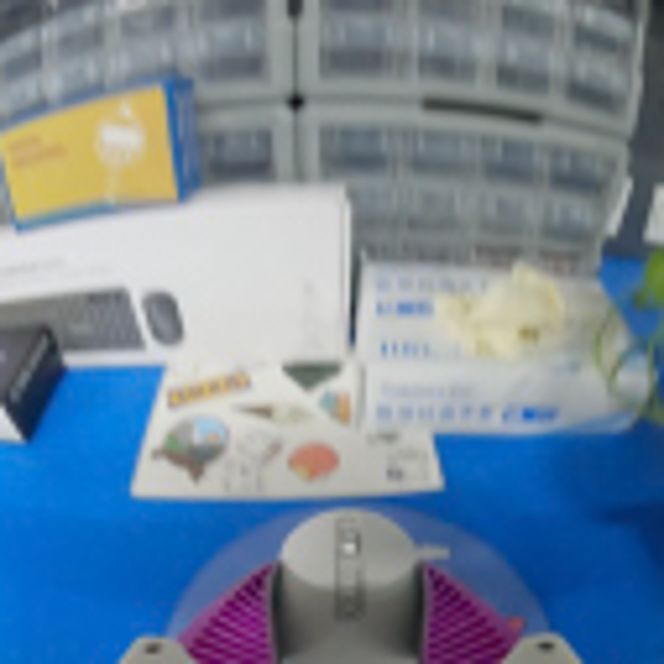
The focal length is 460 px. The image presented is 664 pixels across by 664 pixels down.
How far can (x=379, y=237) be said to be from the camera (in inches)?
14.97

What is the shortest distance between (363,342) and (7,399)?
273 mm

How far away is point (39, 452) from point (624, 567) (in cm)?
43.6

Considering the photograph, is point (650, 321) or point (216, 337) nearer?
point (216, 337)

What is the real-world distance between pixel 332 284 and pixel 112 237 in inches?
6.53

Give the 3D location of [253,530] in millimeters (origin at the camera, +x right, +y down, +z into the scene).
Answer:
(-48, 117, 252)

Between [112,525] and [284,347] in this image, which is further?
[284,347]

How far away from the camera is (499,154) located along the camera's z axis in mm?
332

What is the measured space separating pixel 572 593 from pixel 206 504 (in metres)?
0.238

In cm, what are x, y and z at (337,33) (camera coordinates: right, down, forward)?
(0.2, -21.5, 27.5)

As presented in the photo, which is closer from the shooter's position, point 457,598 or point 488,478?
point 457,598

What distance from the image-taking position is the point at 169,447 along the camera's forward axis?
0.307 m

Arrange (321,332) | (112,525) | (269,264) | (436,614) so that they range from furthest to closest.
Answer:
(321,332) → (269,264) → (112,525) → (436,614)

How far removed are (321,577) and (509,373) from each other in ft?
0.651

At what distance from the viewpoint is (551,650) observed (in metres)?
0.079

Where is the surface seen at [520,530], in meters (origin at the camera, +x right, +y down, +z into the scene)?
(0.119, 0.122, 0.250)

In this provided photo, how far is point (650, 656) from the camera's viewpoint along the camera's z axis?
16.6 cm

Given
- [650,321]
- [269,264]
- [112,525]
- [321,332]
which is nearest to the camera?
[112,525]

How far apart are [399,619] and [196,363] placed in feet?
0.973

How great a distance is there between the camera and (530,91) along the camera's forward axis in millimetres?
295

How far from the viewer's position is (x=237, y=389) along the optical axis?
35.1 centimetres

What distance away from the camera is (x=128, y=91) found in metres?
0.241

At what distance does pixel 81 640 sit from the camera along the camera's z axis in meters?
0.189
